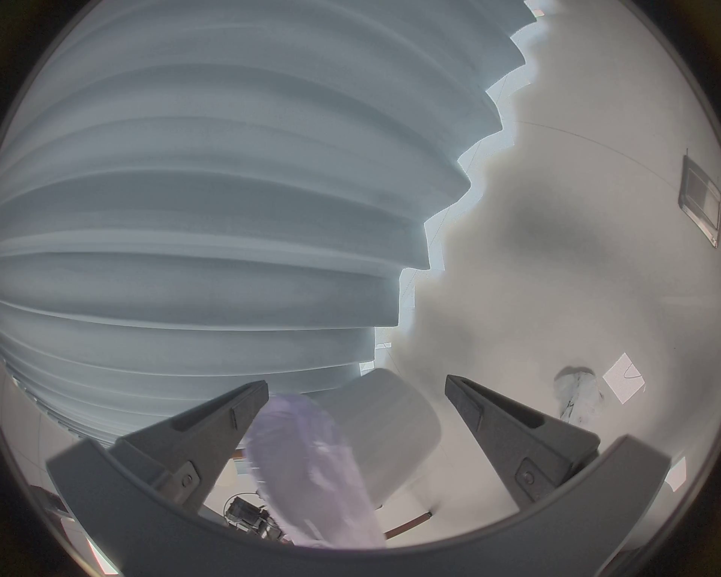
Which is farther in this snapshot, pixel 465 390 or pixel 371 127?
pixel 371 127

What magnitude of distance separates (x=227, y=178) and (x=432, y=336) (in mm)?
608

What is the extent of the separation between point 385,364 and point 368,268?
38.6 cm

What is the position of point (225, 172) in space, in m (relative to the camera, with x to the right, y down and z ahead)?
(-0.243, -0.211, 0.276)

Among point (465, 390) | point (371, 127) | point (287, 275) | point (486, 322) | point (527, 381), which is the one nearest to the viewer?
point (465, 390)

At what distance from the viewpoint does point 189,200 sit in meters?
0.243

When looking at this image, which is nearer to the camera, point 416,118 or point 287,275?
point 416,118

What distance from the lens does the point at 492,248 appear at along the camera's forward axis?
0.377 meters

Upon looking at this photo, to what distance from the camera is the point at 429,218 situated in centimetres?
50.1

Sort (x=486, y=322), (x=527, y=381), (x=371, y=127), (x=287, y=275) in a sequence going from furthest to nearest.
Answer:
1. (x=287, y=275)
2. (x=486, y=322)
3. (x=527, y=381)
4. (x=371, y=127)

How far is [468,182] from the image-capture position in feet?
1.251

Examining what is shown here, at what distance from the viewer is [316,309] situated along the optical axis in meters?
0.483

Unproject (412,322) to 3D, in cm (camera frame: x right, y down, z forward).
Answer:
(16.5, 10.3, 59.9)

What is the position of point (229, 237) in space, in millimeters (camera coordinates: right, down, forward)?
(-213, -84, 276)

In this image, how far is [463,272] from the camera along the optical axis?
0.445 metres

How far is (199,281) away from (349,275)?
0.369 meters

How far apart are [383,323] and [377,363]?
24.9cm

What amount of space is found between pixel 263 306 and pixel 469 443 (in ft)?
2.010

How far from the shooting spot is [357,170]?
1.077 feet

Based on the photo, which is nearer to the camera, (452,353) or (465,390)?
(465,390)

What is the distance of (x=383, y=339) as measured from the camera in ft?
2.365

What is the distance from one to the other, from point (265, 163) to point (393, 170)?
0.233 metres

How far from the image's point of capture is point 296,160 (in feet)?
0.941
